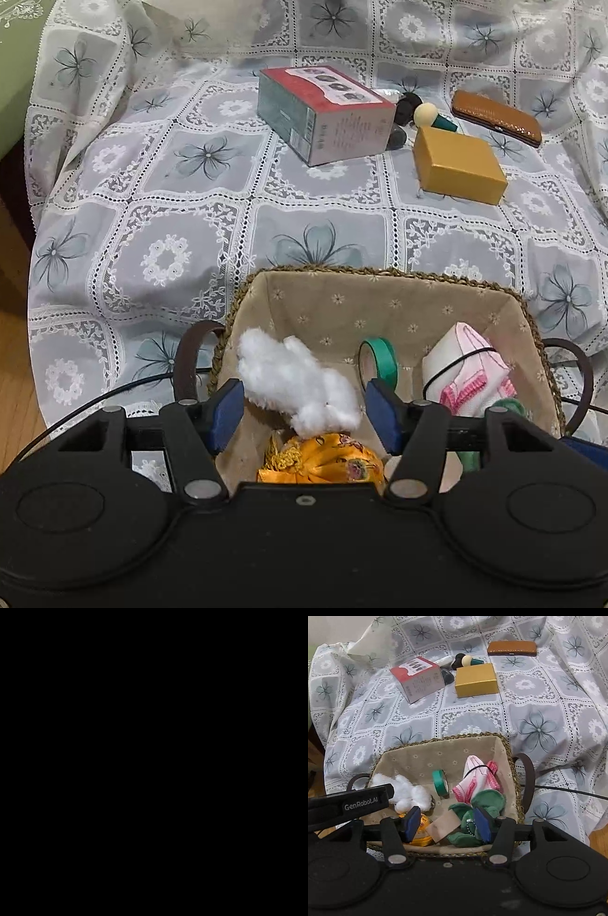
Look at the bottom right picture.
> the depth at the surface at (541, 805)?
0.243 m
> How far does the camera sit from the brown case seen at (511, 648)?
0.409 m
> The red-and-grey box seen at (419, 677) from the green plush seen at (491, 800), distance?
0.297 m
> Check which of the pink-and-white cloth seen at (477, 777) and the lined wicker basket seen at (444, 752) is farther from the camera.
The lined wicker basket
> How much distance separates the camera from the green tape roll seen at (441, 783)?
0.292 m
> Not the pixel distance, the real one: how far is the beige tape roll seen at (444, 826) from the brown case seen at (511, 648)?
0.501 m
